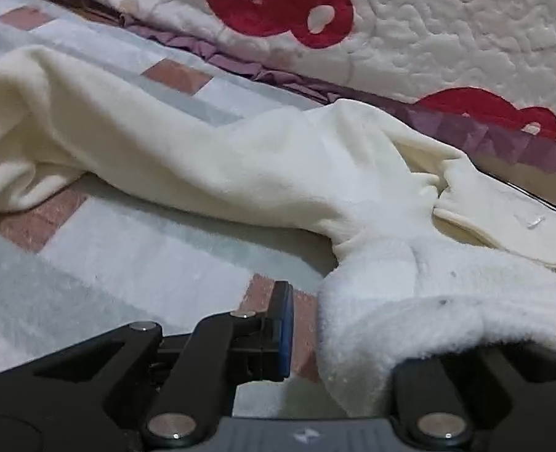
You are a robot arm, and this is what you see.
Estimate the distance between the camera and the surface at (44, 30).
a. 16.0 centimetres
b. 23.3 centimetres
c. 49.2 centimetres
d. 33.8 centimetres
c.
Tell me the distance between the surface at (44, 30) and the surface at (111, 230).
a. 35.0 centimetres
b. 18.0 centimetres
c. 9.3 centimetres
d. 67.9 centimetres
a.
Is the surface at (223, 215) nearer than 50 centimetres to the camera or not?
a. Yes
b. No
a.
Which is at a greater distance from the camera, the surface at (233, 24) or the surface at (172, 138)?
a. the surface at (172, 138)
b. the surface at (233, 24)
b.
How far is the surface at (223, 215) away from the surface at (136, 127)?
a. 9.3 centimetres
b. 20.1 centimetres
a.
